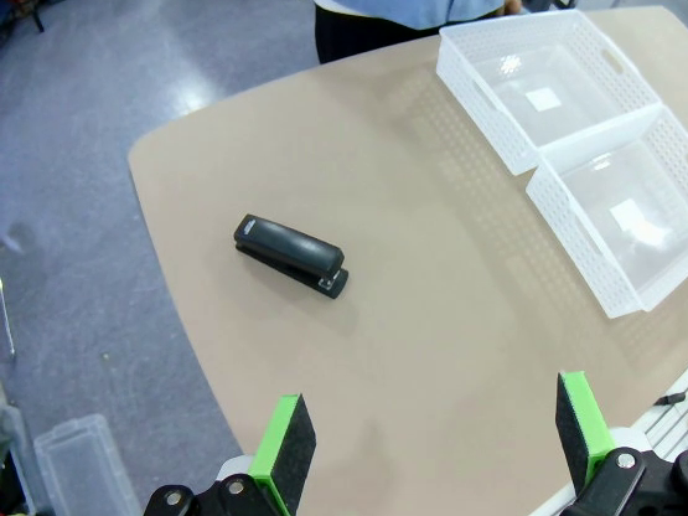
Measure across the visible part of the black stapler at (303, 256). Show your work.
Real size ≈ 12.1 cm
Edge pixels: (239, 225), (347, 278)
Size in pixels = √((347 − 239)² + (278 − 225)²) = 120 px
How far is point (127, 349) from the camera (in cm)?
123.9
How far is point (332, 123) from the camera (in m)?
0.532
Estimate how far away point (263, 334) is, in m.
0.430
